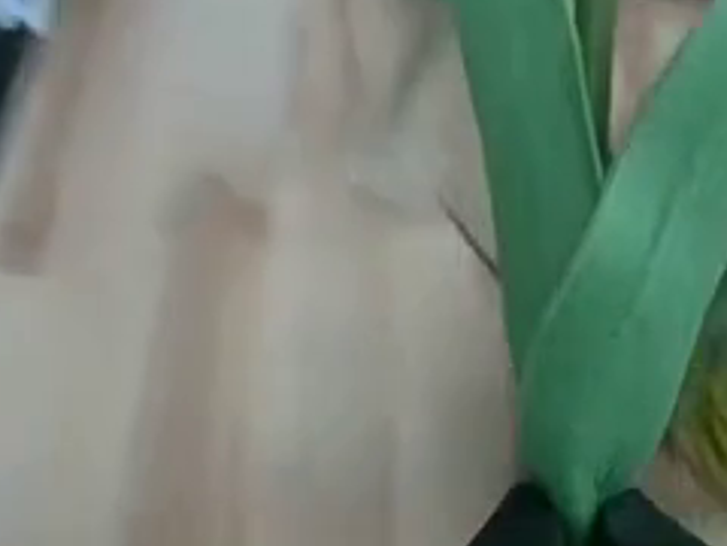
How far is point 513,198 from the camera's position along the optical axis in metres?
0.117

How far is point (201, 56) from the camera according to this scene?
42.3cm

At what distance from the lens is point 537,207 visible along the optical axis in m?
0.115

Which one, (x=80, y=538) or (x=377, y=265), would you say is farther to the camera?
(x=377, y=265)

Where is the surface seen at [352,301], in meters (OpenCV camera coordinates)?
(-0.002, 0.010, 0.347)

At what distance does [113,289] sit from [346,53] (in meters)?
0.160

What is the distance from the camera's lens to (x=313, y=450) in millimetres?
304

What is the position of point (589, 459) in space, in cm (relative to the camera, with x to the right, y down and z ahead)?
(2.4, 2.0, 10.2)

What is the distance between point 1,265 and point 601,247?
270 mm

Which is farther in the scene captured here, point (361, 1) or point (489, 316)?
point (361, 1)

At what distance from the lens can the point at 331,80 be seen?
0.424 m

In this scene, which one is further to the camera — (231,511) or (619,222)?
(231,511)

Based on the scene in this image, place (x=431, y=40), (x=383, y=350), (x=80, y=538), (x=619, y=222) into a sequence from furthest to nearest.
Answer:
(x=431, y=40) → (x=383, y=350) → (x=80, y=538) → (x=619, y=222)

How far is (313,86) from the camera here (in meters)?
0.420

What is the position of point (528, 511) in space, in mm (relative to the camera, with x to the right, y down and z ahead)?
(16, 23, 94)

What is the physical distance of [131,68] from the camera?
0.411 metres

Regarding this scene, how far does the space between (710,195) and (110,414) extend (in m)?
0.231

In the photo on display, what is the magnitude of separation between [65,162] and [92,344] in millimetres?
83

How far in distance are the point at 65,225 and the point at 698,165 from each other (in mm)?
277

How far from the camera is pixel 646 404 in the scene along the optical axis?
105mm

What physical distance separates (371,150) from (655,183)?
294mm

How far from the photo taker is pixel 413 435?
12.29 inches

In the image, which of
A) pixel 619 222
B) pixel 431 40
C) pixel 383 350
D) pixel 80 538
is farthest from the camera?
pixel 431 40
